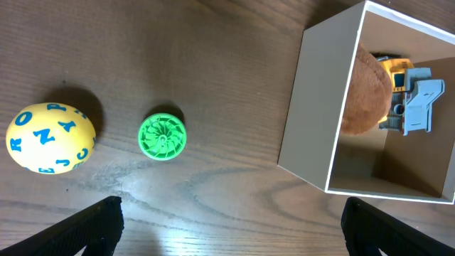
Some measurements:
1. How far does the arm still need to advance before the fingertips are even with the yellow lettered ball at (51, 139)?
0.093 meters more.
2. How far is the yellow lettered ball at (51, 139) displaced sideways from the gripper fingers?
Estimate: 0.145 meters to the left.
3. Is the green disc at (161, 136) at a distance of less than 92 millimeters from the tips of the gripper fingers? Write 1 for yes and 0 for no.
0
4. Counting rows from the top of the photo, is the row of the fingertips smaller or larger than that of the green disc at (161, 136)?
The row number is larger for the fingertips.
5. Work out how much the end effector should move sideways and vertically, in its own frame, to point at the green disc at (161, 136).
Go 0.072 meters to the left and 0.044 meters down.
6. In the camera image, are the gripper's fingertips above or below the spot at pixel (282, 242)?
In the camera image, the gripper's fingertips are above the spot at pixel (282, 242).
